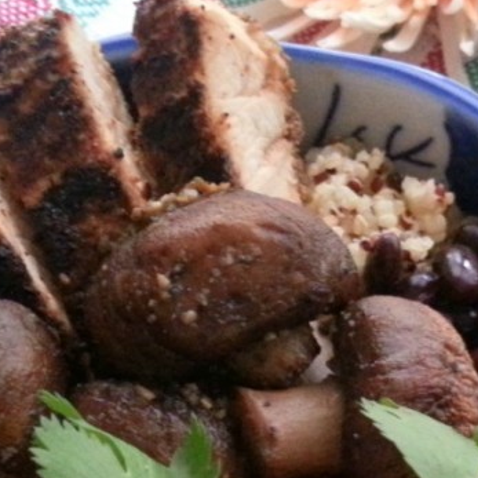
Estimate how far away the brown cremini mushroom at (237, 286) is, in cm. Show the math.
Edges: (94, 356), (337, 235)
Real size ≈ 4.3 cm
Size in pixels = √((337 - 94)² + (356 - 235)²) = 271 px
Focal length ≈ 1280 px
Distance = focal length · real size / size in pixels = 1280 · 4.3 / 271 = 20.3 cm
